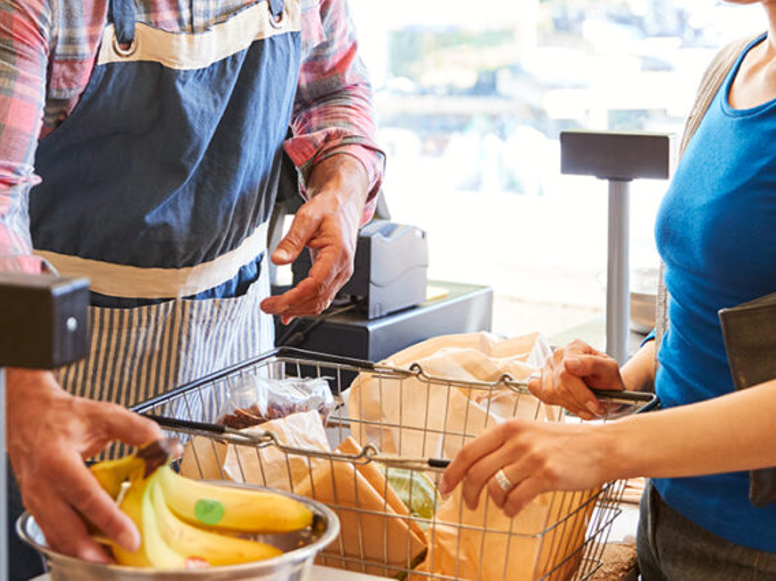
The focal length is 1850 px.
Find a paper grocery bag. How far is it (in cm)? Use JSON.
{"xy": [443, 400], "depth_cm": 207.7}
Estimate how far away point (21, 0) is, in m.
1.952
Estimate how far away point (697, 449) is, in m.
1.772
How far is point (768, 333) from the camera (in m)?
1.839
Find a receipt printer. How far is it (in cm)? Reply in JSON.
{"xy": [383, 269], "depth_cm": 304.9}
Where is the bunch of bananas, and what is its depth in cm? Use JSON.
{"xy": [191, 514], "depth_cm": 168.5}
